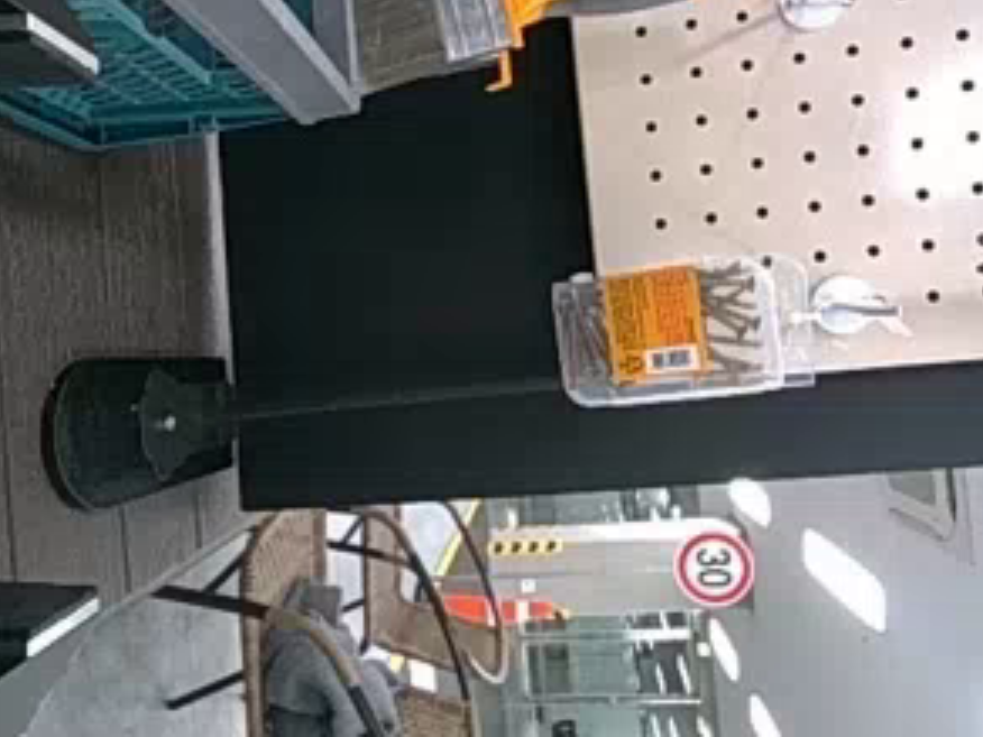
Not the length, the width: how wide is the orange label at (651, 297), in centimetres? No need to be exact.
4
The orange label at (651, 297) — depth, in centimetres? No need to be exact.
35
